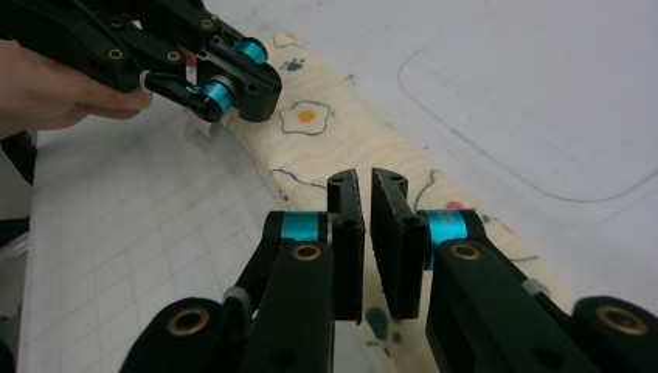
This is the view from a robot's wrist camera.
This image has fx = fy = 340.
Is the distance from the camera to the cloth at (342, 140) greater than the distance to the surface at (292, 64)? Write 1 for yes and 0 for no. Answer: 0
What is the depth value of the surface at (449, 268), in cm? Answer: 6.4
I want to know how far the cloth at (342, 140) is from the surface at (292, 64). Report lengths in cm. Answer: 8.2
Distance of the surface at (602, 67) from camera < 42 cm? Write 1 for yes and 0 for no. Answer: 1
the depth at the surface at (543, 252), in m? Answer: 0.139
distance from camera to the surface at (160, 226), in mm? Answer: 212
